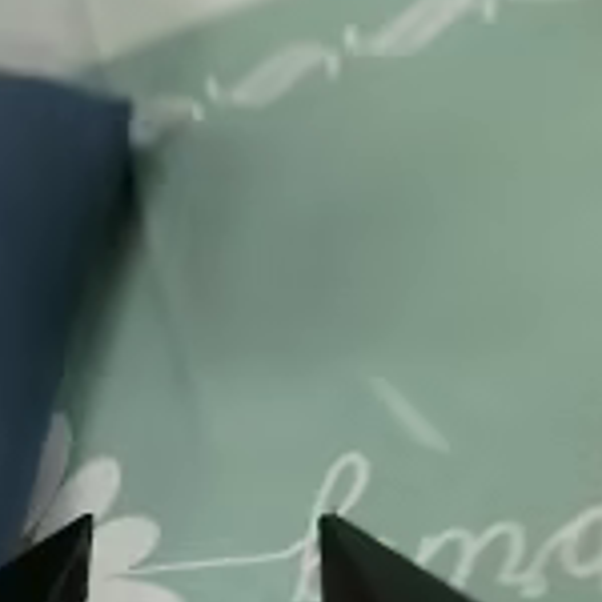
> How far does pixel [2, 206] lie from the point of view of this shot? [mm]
239 mm
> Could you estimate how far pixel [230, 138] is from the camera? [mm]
227 mm
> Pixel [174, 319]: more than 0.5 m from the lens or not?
No
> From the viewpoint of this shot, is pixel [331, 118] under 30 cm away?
Yes
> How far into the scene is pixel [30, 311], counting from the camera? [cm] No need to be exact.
25 cm
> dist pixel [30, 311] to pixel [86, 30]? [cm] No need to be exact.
8 cm
